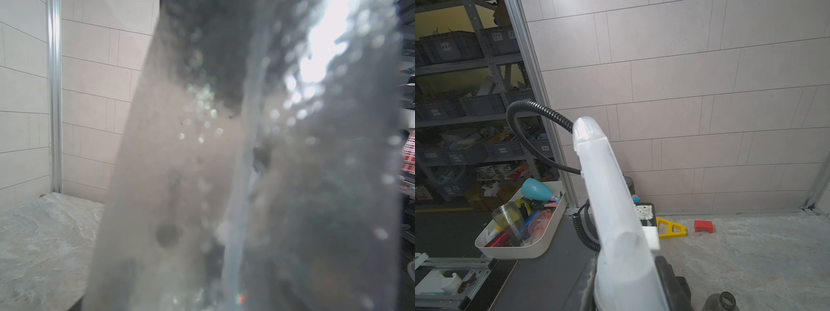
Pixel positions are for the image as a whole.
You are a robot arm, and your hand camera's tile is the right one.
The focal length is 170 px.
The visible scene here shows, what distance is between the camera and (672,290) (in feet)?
0.22

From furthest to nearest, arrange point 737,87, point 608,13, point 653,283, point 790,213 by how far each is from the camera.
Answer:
point 790,213 → point 737,87 → point 608,13 → point 653,283

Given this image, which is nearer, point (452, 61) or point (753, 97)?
point (753, 97)

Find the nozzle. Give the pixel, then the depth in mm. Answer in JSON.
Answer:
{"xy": [556, 198], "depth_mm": 803}

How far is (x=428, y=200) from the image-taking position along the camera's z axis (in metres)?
2.46

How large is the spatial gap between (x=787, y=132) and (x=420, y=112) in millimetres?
3124

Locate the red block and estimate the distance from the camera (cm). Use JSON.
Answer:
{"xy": [704, 226], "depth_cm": 62.8}

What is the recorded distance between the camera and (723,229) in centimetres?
63.5

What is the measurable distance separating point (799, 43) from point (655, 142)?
481 mm

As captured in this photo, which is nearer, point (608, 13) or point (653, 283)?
point (653, 283)

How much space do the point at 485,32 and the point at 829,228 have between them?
2.43m

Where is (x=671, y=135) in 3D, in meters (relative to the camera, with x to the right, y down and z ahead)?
(0.186, -0.068, 0.655)

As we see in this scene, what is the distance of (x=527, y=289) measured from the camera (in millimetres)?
533

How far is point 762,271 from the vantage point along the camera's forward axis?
19.55 inches

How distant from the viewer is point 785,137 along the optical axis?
608mm

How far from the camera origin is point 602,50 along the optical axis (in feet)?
1.85

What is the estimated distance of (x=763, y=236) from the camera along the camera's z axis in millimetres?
588

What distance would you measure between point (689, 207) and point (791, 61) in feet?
1.92

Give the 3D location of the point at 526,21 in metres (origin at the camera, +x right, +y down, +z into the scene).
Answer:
(-0.288, -0.373, 0.550)
